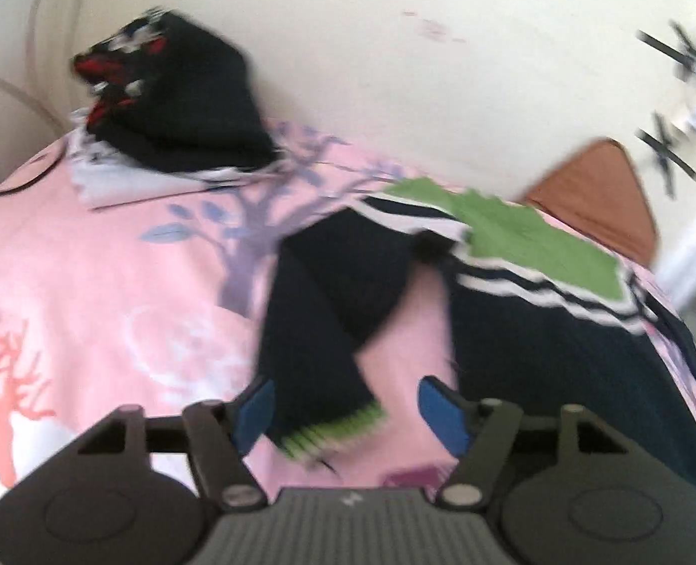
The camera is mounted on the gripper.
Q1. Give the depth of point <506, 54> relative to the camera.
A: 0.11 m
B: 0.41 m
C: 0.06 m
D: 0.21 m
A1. B

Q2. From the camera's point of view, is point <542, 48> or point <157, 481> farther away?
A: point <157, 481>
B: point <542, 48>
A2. B

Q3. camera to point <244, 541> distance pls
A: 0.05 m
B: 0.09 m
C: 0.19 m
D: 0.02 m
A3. A

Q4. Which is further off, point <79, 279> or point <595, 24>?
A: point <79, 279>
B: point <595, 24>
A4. B

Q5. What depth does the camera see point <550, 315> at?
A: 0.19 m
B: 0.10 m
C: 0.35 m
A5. C

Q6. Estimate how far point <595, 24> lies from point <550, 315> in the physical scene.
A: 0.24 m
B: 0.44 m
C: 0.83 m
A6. B

